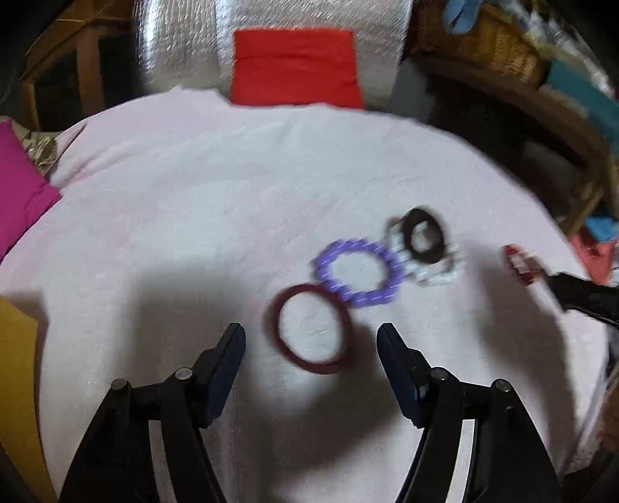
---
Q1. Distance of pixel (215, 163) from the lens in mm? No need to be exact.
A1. 245

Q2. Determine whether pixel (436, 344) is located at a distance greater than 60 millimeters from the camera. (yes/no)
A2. Yes.

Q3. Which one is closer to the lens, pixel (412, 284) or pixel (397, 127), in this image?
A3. pixel (412, 284)

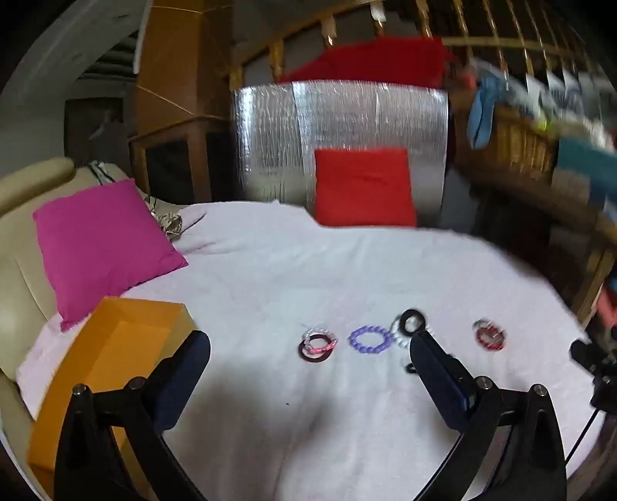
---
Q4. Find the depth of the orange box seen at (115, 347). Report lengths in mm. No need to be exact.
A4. 279

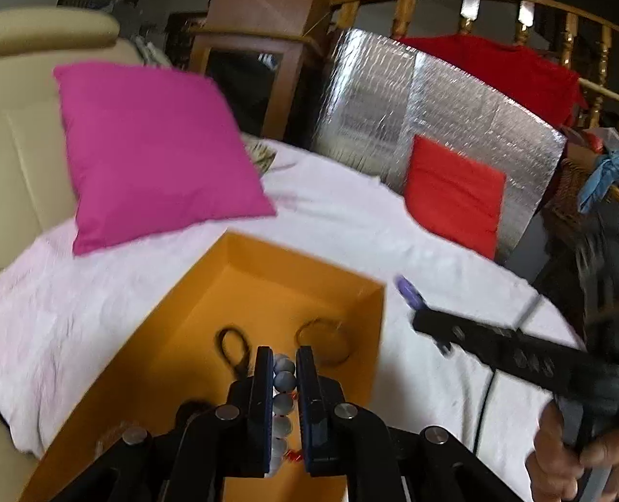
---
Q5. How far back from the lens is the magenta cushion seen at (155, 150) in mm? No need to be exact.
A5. 395

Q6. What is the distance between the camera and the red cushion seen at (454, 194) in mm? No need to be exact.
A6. 949

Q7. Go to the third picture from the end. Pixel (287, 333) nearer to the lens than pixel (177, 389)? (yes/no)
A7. No.

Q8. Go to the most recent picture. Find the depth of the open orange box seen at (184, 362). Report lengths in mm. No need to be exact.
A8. 253

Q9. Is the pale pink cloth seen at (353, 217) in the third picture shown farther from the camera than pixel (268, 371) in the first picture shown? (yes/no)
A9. Yes.

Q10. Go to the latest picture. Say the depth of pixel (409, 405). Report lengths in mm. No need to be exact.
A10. 277

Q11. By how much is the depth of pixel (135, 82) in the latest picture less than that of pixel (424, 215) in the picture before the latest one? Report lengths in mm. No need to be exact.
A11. 644

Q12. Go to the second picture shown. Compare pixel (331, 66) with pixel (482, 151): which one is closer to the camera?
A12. pixel (482, 151)

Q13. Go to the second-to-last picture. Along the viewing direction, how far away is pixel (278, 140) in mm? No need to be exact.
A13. 975

